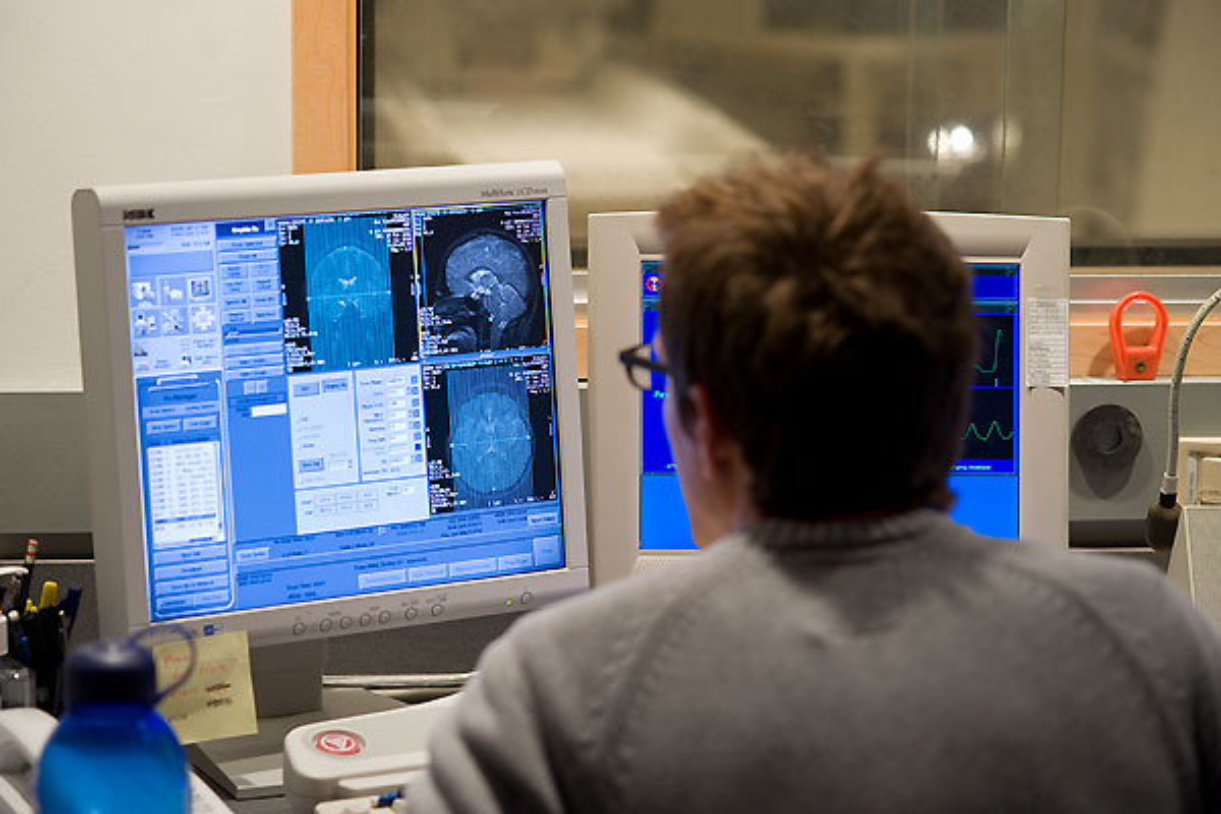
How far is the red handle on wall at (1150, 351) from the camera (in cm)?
268.1
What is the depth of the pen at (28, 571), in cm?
231.9
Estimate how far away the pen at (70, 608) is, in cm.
230.3
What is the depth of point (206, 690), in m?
2.226
